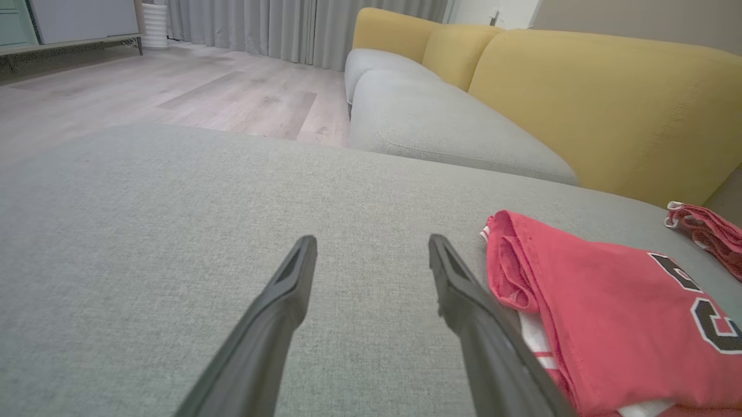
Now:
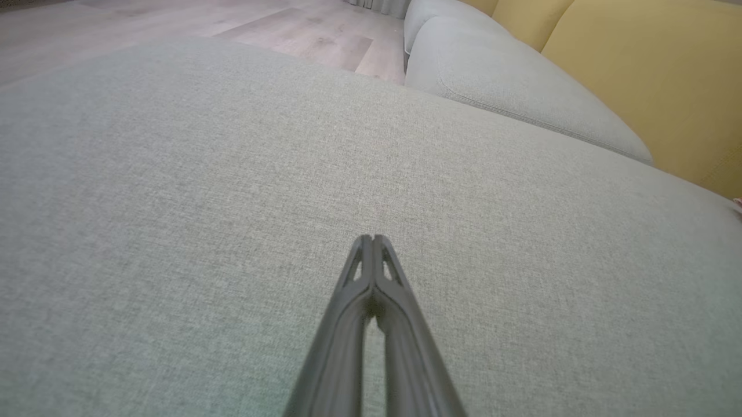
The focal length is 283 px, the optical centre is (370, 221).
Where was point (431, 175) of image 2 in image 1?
[361, 241]
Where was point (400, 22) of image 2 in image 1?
[340, 74]
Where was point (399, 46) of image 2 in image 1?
[342, 97]
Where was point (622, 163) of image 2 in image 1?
[542, 191]
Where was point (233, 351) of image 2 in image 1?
out of view
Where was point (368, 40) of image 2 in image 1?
[313, 95]
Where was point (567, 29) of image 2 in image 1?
[486, 69]
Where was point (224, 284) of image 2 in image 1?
[151, 401]
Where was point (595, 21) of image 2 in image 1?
[507, 61]
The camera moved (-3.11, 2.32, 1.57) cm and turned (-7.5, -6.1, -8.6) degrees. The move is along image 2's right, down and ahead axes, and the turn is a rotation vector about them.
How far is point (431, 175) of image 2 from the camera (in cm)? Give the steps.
Match in image 1: (361, 241)
Lens distortion: small
Without the rotation = (361, 241) rotated by (7.5, 6.1, 8.6) degrees = (391, 205)
Shift in x = 391 - 431 = -40 px
Pixels from centre = 391 - 370 = 21 px
Depth = (focal length · move right - pixels from centre · move ahead) / shift = (283 · (-3.11) - 21 · 1.57) / (-40) = (-880.13 - 32.97) / (-40) = -913.1 / (-40) = 22.8 cm
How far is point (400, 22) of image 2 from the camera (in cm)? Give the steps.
Match in image 1: (340, 74)
Lens distortion: small
Without the rotation = (340, 74) rotated by (7.5, 6.1, 8.6) degrees = (396, 23)
Shift in x = 396 - 400 = -4 px, too small to triangulate
Depth by eye ≈ 288.6 cm
